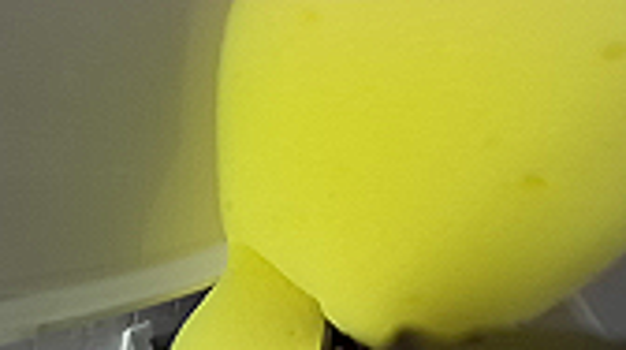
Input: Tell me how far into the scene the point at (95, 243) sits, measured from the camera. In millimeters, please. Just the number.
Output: 148
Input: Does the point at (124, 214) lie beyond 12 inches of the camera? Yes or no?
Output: no
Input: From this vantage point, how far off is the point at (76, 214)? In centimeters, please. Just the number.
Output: 14.2
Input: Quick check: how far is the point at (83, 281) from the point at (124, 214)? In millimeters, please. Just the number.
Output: 37
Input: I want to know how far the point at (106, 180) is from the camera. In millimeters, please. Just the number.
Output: 143
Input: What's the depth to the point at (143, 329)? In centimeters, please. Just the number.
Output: 65.5
